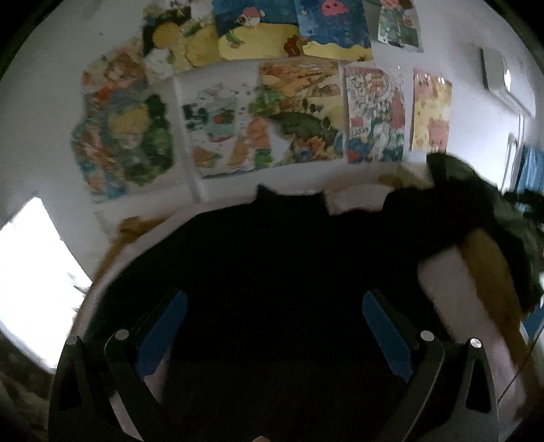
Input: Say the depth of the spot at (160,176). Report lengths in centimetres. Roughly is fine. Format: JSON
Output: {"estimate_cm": 66}
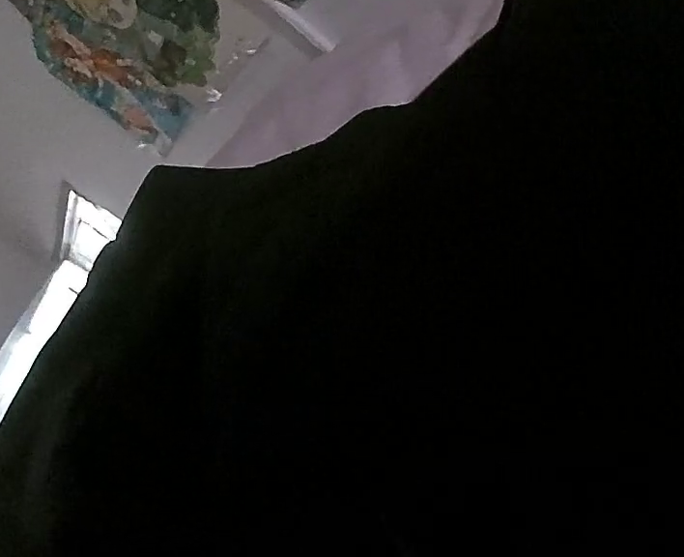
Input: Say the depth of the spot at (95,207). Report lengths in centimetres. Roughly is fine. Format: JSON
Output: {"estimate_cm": 146}
